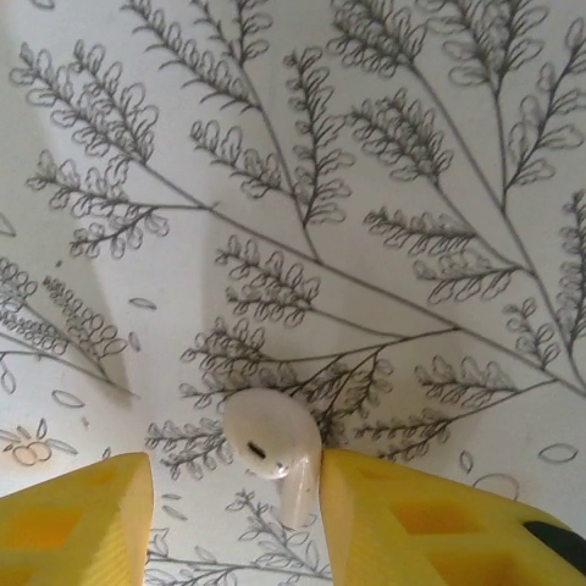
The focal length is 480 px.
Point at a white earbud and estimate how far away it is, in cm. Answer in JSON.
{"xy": [271, 432], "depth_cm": 8.6}
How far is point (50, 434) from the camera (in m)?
0.10
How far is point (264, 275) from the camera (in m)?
0.08
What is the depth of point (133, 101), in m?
0.07
